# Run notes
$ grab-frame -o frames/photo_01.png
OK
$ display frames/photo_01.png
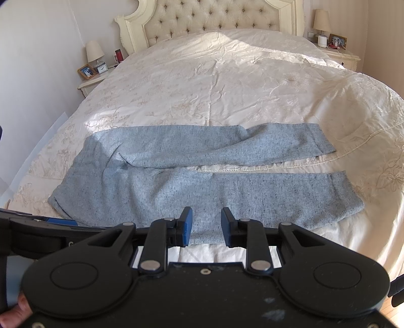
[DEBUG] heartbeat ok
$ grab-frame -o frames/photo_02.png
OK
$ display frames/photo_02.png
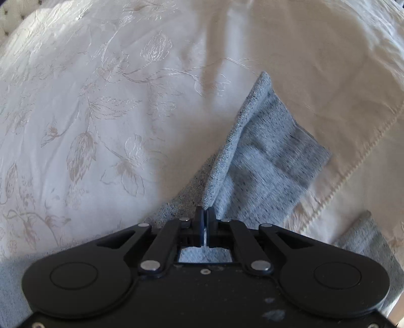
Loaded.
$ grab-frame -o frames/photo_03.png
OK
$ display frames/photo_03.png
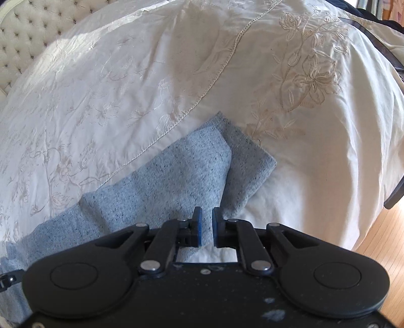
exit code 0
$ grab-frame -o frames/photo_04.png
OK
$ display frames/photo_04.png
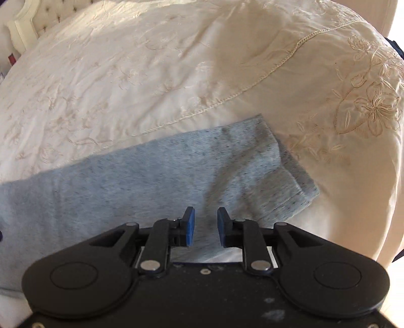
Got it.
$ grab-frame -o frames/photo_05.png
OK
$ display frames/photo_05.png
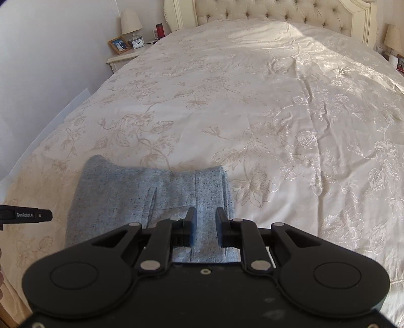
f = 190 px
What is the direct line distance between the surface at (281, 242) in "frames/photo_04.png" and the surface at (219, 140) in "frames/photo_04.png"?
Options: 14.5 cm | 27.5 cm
14.5 cm
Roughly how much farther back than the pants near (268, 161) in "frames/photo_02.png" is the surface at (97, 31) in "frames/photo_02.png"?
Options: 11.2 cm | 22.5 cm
11.2 cm
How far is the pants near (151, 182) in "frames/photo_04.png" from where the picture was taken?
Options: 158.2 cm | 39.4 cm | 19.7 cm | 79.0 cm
19.7 cm
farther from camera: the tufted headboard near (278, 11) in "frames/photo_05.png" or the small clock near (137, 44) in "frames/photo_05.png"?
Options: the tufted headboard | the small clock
the small clock
